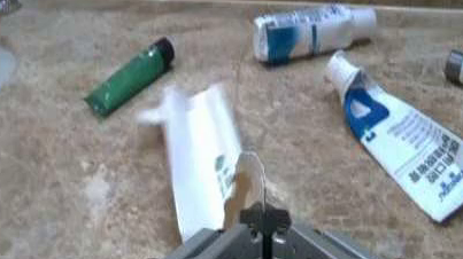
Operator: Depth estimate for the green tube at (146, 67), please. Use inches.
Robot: 16 in
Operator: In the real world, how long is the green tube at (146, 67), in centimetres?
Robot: 10 cm
